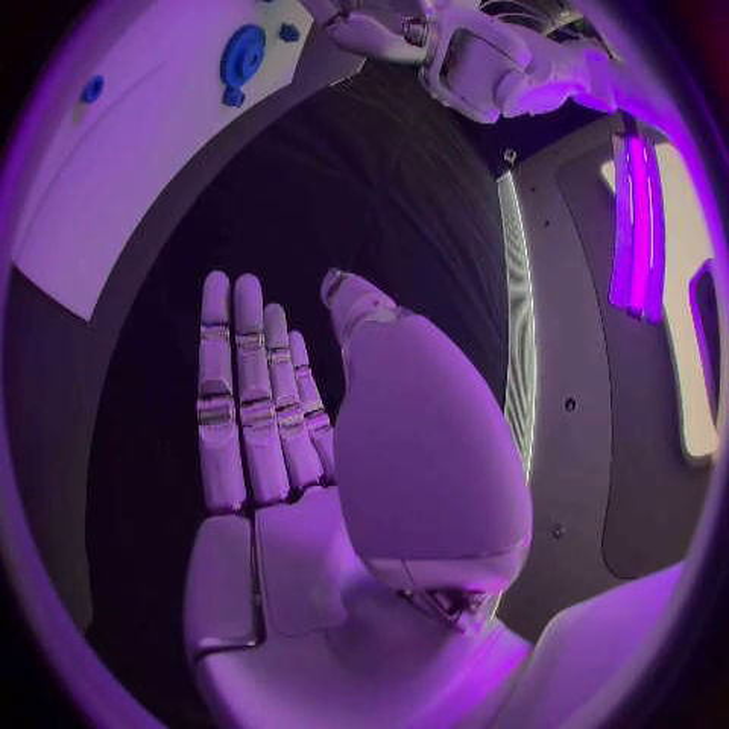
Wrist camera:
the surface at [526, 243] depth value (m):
1.41
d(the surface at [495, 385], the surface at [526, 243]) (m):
1.32
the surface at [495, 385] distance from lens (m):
1.05
